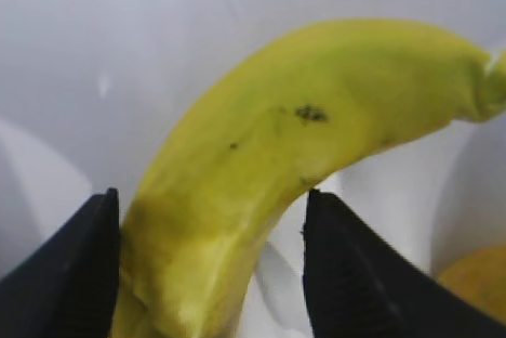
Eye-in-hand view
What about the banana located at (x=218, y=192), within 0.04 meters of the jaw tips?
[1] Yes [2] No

[1]

